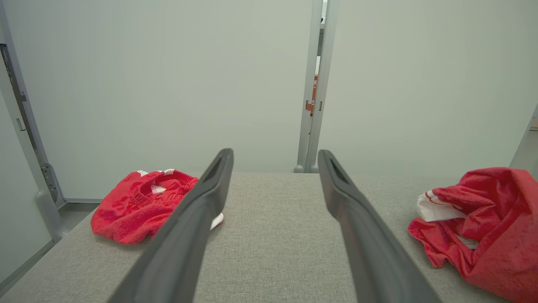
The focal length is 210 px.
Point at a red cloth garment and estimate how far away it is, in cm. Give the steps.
Position in the image: (494, 195)
Endpoints: (473, 171), (473, 284)
Span in the image = 284 - 171 = 113 px
Real span ≈ 14.0 cm
Depth = focal length * real span / span in the image = 210 * 14.0 / 113 = 26.0 cm
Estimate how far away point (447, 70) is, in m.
0.723
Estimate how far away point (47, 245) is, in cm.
59.0
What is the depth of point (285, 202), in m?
0.378
